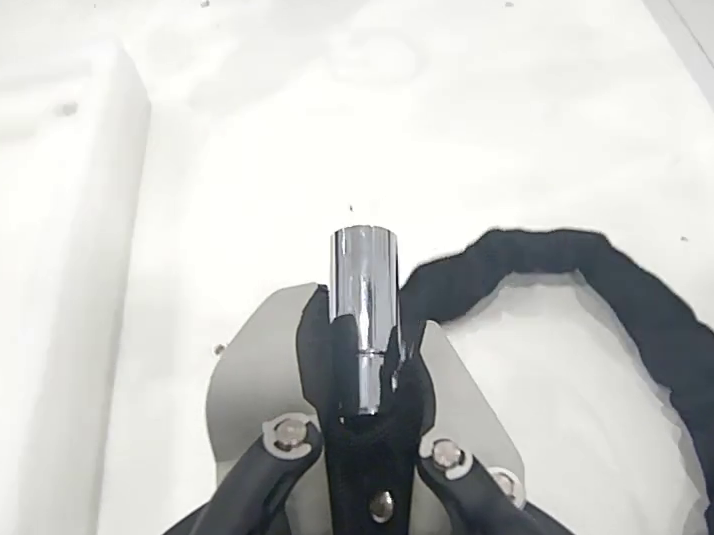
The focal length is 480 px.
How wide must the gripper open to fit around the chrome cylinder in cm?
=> 1.7 cm
